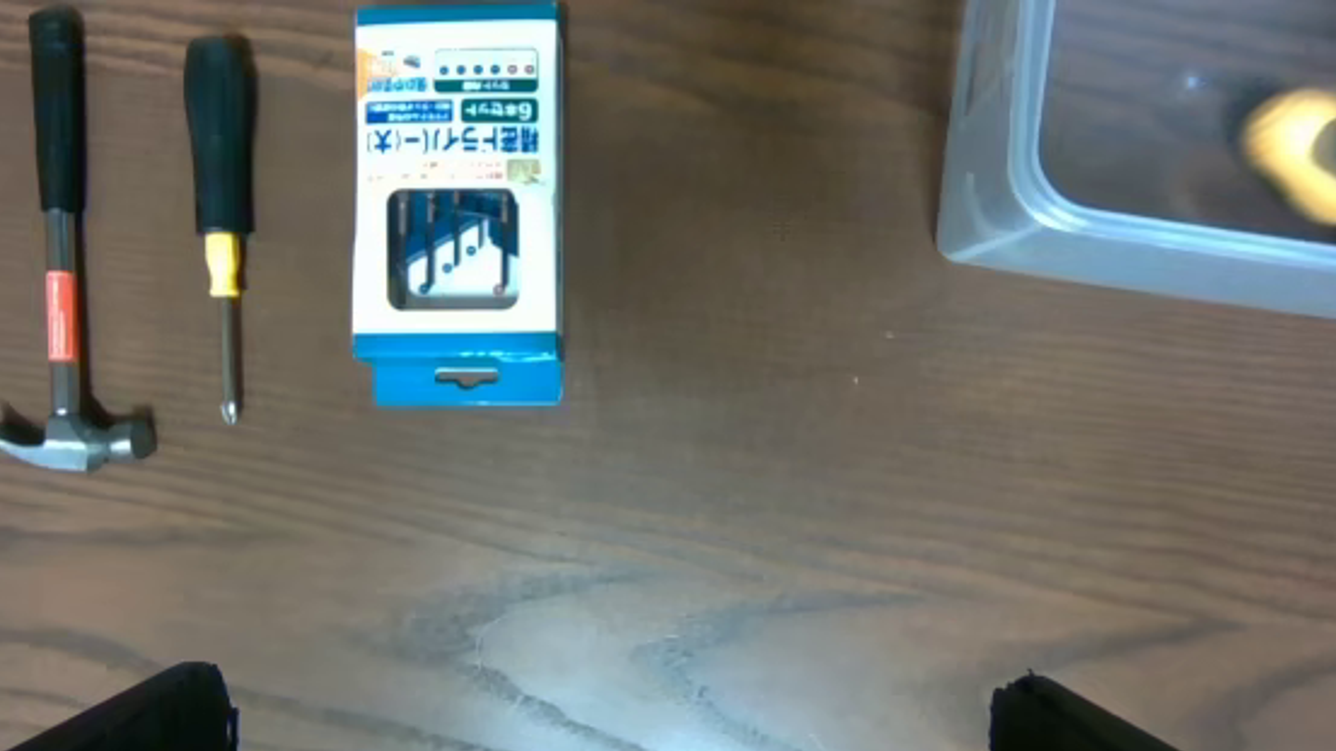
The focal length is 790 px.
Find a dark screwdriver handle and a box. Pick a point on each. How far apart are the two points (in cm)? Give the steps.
Dark screwdriver handle: at (218, 71), depth ≈ 30.3 cm
Box: at (455, 257), depth ≈ 30.2 cm
Offset in the image plane ≈ 11.8 cm
Depth offset = 30.3 − 30.2 = 0.1 cm
Total distance = √(offset in the image plane² + depth offset²) = √(11.8² + 0.1²) = 11.8 cm
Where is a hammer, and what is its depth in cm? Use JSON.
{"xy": [73, 445], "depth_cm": 30.5}
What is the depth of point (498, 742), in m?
0.310
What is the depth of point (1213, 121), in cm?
29.5
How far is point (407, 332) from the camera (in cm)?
28.9
